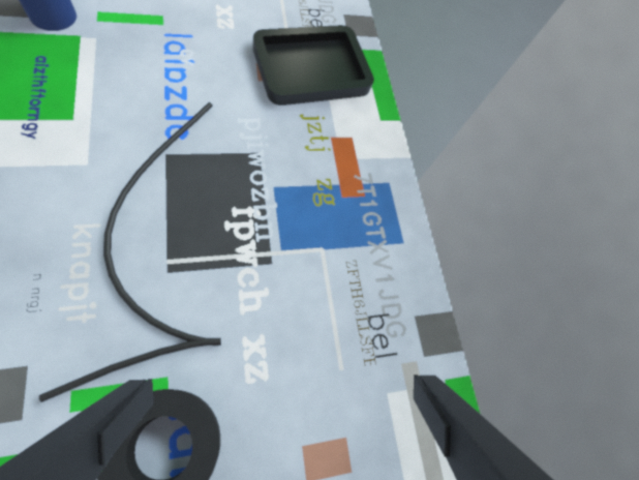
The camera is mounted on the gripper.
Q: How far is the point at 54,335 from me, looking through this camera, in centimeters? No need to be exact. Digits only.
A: 23
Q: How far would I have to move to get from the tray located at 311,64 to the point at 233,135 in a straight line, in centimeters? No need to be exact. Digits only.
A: 10
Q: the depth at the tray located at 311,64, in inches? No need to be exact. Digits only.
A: 13
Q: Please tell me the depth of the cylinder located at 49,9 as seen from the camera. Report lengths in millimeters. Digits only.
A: 292
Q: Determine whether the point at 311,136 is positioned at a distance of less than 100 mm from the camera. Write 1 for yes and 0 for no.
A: 0
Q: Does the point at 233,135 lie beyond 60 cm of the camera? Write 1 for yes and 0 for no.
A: 0
